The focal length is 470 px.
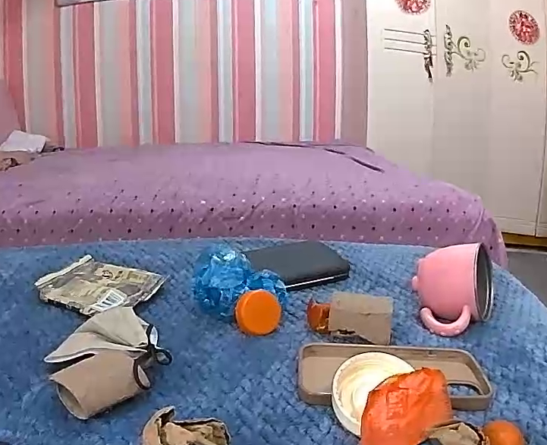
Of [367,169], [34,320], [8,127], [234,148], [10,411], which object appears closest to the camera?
[10,411]

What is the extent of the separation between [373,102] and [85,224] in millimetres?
1825

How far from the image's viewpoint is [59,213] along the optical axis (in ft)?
3.607

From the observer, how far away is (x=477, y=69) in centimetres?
247.2

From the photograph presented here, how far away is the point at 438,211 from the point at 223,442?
3.484 ft

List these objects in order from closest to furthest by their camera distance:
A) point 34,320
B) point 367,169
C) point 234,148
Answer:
point 34,320 → point 367,169 → point 234,148

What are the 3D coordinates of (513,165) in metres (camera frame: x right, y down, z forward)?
(1.464, -0.403, 2.606)

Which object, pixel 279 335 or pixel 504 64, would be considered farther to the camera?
pixel 504 64

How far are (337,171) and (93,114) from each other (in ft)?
6.774

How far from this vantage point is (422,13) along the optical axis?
238.2 cm

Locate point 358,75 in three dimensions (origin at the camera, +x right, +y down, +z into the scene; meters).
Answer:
(0.507, -0.872, 2.646)

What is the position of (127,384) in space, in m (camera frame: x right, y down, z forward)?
(-0.096, 0.105, 0.286)

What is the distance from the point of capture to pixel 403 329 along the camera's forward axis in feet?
1.357

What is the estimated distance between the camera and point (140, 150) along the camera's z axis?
2.217 metres

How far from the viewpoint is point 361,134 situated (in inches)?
103.46

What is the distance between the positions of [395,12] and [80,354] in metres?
2.560

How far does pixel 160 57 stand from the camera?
9.524 ft

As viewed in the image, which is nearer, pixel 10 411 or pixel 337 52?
pixel 10 411

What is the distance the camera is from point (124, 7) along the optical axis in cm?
279.3

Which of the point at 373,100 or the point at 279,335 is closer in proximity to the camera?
the point at 279,335

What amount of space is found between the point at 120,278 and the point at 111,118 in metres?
2.757

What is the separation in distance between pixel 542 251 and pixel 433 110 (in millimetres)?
1133

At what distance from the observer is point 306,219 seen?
1.149 meters
